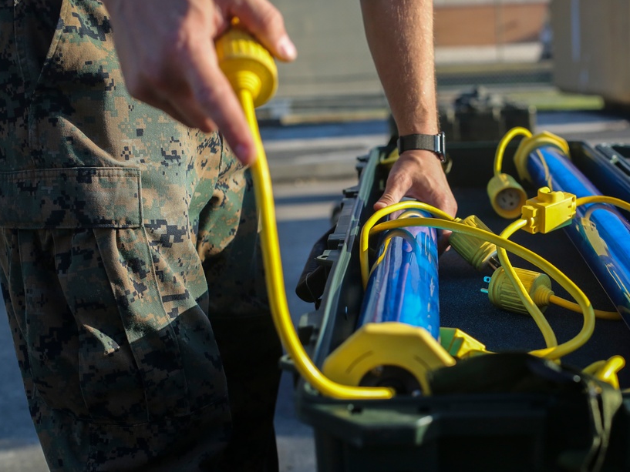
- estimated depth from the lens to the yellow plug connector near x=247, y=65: 0.99 m
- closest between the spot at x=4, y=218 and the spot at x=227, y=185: The spot at x=4, y=218
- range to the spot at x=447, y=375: 0.99 m
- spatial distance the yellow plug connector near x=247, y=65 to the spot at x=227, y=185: 0.65 m
